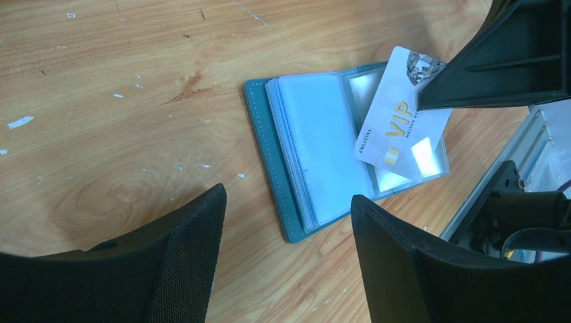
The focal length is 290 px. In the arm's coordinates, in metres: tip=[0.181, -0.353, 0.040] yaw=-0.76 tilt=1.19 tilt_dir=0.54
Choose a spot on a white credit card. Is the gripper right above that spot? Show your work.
White credit card: at (398, 131)
Going straight down, the gripper lands at: (260, 204)
Error right in the picture ≈ 0.090 m
Error up in the picture ≈ 0.056 m
Picture right, in the arm's axes = (cos(yaw), sin(yaw)) = (cos(-0.76), sin(-0.76)) = (0.725, -0.689)
Picture up, in the arm's axes = (-sin(yaw), cos(yaw)) = (0.689, 0.725)
Move = error right × picture right + error up × picture up = 0.090 × (0.725, -0.689) + 0.056 × (0.689, 0.725) = (0.104, -0.021) m
Goal = tip + move = (0.181, -0.353) + (0.104, -0.021) = (0.285, -0.374) m
Distance to move = √(0.104² + (-0.021)²) = 0.106 m
Lined up (within 0.02 m)? 0.106 ≥ 0.02, so no
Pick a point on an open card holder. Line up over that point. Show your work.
Open card holder: at (312, 148)
Going straight down, the gripper lands at: (260, 204)
Error right in the picture ≈ 0.026 m
Error up in the picture ≈ 0.036 m
Picture right, in the arm's axes = (cos(yaw), sin(yaw)) = (cos(-0.76), sin(-0.76)) = (0.725, -0.689)
Picture up, in the arm's axes = (-sin(yaw), cos(yaw)) = (0.689, 0.725)
Move = error right × picture right + error up × picture up = 0.026 × (0.725, -0.689) + 0.036 × (0.689, 0.725) = (0.044, 0.008) m
Goal = tip + move = (0.181, -0.353) + (0.044, 0.008) = (0.225, -0.345) m
Distance to move = √(0.044² + 0.008²) = 0.045 m
Lined up already (within 0.02 m)? 0.045 ≥ 0.02, so no
